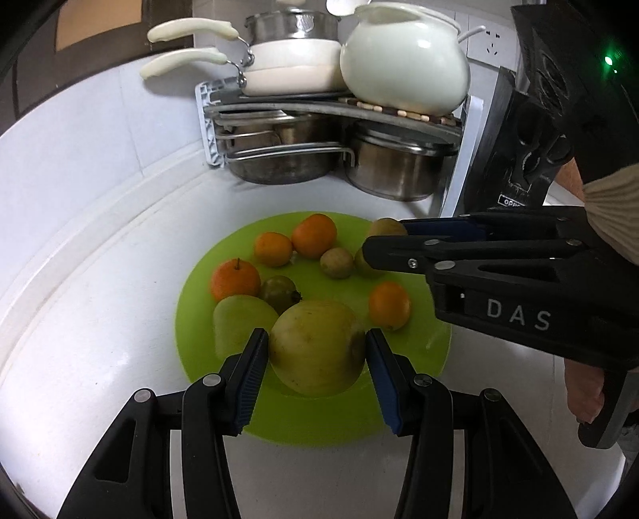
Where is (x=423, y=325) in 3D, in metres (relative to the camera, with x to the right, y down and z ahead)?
(0.082, 0.042, 0.173)

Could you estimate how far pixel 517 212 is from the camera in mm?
98

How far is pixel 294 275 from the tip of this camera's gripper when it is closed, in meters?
0.097

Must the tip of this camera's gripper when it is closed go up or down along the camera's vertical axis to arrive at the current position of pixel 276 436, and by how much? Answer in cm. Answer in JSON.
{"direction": "down", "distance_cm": 6.0}

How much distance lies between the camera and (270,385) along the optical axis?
0.148m

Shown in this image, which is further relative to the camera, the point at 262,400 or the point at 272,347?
the point at 262,400

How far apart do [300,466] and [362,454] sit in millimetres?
40

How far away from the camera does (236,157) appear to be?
0.849 ft

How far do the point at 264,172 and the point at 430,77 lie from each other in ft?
0.836

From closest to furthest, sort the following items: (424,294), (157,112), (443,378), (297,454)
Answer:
(297,454) < (443,378) < (424,294) < (157,112)

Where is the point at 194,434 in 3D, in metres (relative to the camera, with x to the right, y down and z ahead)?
(-0.032, 0.042, 0.048)

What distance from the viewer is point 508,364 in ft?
0.513

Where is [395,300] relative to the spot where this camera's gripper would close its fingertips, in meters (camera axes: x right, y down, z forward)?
(0.056, -0.014, 0.038)

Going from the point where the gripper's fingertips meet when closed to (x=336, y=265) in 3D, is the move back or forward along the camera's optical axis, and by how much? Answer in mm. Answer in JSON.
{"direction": "forward", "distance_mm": 74}

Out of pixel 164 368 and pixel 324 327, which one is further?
pixel 164 368

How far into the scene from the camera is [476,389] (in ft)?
0.478

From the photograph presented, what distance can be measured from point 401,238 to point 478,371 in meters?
0.141

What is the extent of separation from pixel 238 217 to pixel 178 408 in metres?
0.262

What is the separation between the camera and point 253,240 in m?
0.237

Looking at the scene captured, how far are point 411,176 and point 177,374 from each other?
0.340 meters

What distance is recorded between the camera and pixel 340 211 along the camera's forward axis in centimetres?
30.1

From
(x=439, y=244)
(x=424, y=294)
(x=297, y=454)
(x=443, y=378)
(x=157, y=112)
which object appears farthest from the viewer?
(x=157, y=112)

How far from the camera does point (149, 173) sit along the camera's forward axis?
0.306m

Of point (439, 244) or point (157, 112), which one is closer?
point (439, 244)

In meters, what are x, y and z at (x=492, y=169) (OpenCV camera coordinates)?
(0.196, -0.114, 0.206)

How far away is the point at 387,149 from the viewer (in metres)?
0.272

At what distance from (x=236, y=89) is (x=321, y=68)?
0.585 feet
